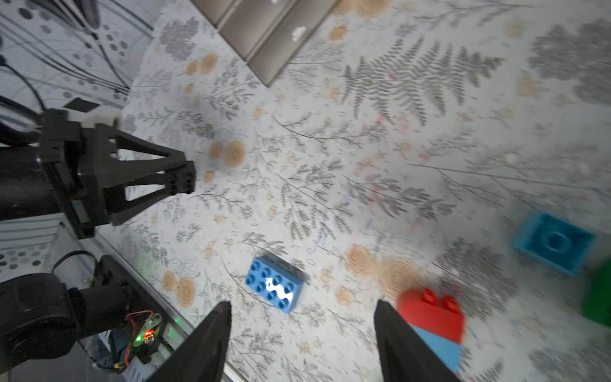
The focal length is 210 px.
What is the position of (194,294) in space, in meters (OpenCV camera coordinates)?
(-0.155, 0.139, 0.308)

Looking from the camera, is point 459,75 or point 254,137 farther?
point 254,137

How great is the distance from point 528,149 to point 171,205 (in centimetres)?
45.7

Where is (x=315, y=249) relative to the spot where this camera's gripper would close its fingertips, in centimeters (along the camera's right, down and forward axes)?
(1.5, 1.3, 15.4)

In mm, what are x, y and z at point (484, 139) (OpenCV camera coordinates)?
(172, -45, 202)

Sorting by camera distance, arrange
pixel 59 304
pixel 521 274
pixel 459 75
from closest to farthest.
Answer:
1. pixel 521 274
2. pixel 459 75
3. pixel 59 304

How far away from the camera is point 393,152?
0.233 m

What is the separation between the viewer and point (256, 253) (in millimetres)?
280

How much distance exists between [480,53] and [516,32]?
3.1 cm

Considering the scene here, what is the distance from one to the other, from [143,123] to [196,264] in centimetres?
30.3

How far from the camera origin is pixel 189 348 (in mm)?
67

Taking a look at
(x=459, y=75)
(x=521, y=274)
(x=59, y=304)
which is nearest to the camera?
(x=521, y=274)

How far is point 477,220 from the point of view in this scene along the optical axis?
7.65 inches

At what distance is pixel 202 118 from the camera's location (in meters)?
0.364

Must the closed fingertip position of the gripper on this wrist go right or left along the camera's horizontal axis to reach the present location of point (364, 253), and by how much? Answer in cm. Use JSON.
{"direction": "right", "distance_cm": 6.5}

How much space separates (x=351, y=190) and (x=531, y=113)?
0.562ft

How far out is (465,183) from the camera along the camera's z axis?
203 millimetres

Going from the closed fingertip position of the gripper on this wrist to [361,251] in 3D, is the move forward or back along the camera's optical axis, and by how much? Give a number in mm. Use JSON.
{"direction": "forward", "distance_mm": 134}

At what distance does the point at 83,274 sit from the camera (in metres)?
0.432

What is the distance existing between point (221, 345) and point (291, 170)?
212 mm

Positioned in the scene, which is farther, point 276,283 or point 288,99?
point 288,99

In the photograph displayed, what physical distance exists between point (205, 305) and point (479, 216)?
33.8 cm

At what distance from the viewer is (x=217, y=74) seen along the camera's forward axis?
366 millimetres

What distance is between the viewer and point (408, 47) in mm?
245

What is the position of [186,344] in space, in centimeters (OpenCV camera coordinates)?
(-3.7, 4.6, 6.8)

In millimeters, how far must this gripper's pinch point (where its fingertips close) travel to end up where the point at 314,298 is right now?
158

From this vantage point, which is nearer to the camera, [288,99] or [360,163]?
[360,163]
